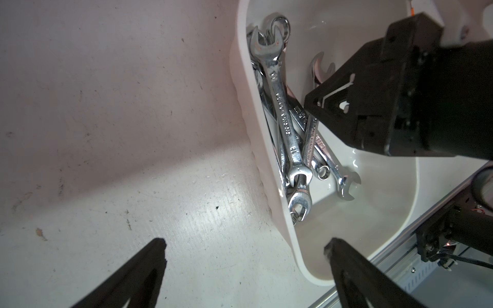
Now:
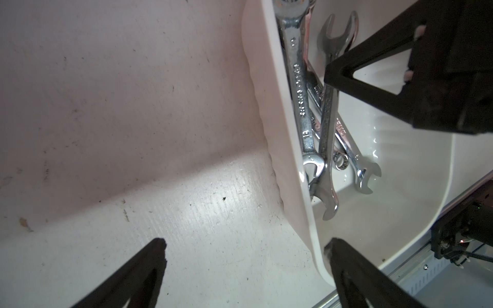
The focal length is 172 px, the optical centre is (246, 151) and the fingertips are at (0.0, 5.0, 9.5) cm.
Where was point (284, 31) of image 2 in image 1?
[264, 67]
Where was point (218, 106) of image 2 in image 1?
[210, 126]
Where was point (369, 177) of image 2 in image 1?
[350, 184]
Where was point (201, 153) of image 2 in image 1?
[196, 167]
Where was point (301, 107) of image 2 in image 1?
[286, 127]
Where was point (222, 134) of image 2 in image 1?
[214, 150]
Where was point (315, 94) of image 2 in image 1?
[297, 117]
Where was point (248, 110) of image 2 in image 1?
[237, 129]
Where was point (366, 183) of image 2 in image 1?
[347, 190]
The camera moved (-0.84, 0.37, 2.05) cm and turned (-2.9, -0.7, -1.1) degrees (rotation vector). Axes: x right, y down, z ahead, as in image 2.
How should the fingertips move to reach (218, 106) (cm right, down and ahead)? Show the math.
In image 1: (210, 126)
Lens distortion: small
Corrected for the turn = (210, 126) rotated by (2.9, 0.7, 1.1) degrees = (212, 116)
Parallax in y = 116 - 106 = 10 px
Pixels from centre = 116 - 151 = -35 px
Depth = (focal length * move down - pixels from centre * move ahead) / parallax = (172 * 0.37 - (-35) * 2.05) / 10 = (63.64 - (-71.75)) / 10 = 135.39 / 10 = 13.5 cm
Right of the camera ≈ -2.2 cm
Down from the camera ≈ -3.3 cm
From the fingertips = (right, down, depth) - fingertips = (-2.2, -3.3, 13.5) - (0.0, 5.0, 9.5) = (-2.2, -8.3, 4.0) cm
Would the fingertips close on that exact spot? no
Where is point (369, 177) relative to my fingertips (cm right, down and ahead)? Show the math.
In image 1: (350, 184)
Lens distortion: small
Corrected for the turn = (350, 184) rotated by (2.9, 0.7, 1.1) degrees = (351, 177)
Parallax in x = 351 - 369 = -18 px
Pixels from centre = 351 - 246 = 105 px
Depth = (focal length * move right - pixels from centre * move ahead) / parallax = (172 * (-0.84) - 105 * 2.05) / (-18) = (-144.48 - 215.25) / (-18) = -359.73 / (-18) = 20.0 cm
Right of the camera ≈ 14.4 cm
Down from the camera ≈ 2.8 cm
From the fingertips = (right, down, depth) - fingertips = (14.4, 2.8, 20.0) - (0.0, 5.0, 9.5) = (14.4, -2.2, 10.5) cm
Would the fingertips close on that exact spot? no
